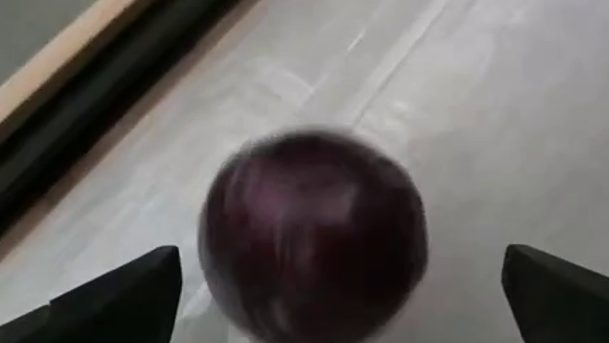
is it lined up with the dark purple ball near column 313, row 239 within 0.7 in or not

Yep.

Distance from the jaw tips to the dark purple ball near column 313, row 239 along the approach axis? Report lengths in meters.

0.009

